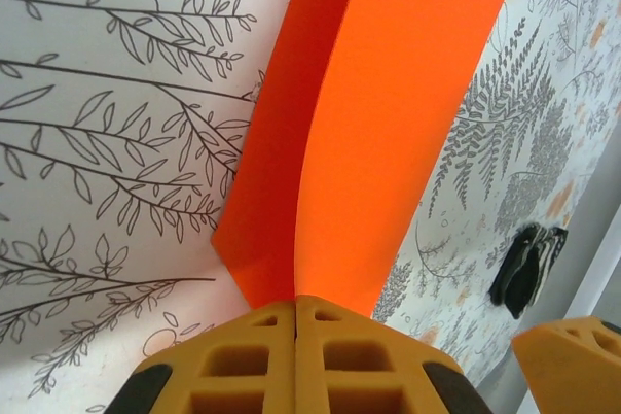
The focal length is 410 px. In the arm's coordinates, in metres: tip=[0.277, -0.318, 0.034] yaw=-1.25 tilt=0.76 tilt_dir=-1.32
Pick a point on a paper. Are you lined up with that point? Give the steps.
Paper: at (119, 43)
Where the gripper would land, going straight down: (258, 287)
Error right in the image ~ -0.017 m
Error up in the image ~ 0.062 m
Image right, in the arm's axes = (cos(yaw), sin(yaw)) = (cos(-1.25), sin(-1.25)) = (0.315, -0.949)
Image up, in the arm's axes = (-sin(yaw), cos(yaw)) = (0.949, 0.315)
Move = error right * image right + error up * image up = -0.017 * (0.315, -0.949) + 0.062 * (0.949, 0.315) = (0.053, 0.036) m
Goal = tip + move = (0.277, -0.318) + (0.053, 0.036) = (0.330, -0.282) m
Distance to move = sqrt(0.053**2 + 0.036**2) = 0.064 m
Lined up (within 0.02 m)? 0.064 >= 0.02, so no
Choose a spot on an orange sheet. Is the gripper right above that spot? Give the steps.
Orange sheet: at (391, 50)
Where the gripper would land, going straight down: (258, 287)
Error right in the image ~ 0.051 m
Error up in the image ~ 0.051 m
Image right, in the arm's axes = (cos(yaw), sin(yaw)) = (cos(-1.25), sin(-1.25)) = (0.315, -0.949)
Image up, in the arm's axes = (-sin(yaw), cos(yaw)) = (0.949, 0.315)
Move = error right * image right + error up * image up = 0.051 * (0.315, -0.949) + 0.051 * (0.949, 0.315) = (0.064, -0.032) m
Goal = tip + move = (0.277, -0.318) + (0.064, -0.032) = (0.341, -0.350) m
Distance to move = sqrt(0.064**2 + (-0.032)**2) = 0.072 m
Lined up (within 0.02 m)? 0.072 >= 0.02, so no
